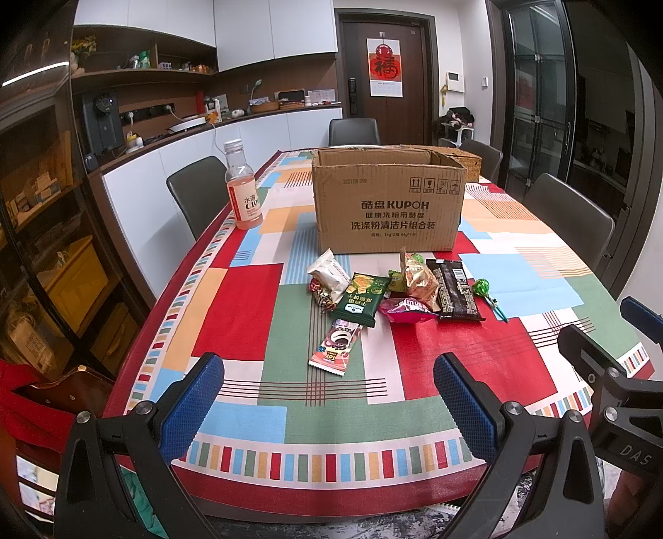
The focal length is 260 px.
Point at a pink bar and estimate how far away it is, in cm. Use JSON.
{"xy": [336, 346], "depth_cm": 26.6}
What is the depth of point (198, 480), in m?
0.160
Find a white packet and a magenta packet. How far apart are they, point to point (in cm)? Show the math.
White packet: at (330, 275), depth ≈ 32.9 cm
Magenta packet: at (404, 311), depth ≈ 26.2 cm
Difference in the image plane ≈ 8.9 cm
Depth difference = 32.9 - 26.2 = 6.7 cm
Distance = √(difference in the image plane² + depth difference²) = √(8.9² + 6.7²) = 11.1 cm
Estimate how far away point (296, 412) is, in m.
0.222
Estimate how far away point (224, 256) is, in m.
0.448
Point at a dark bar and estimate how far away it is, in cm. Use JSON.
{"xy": [454, 290], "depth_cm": 31.1}
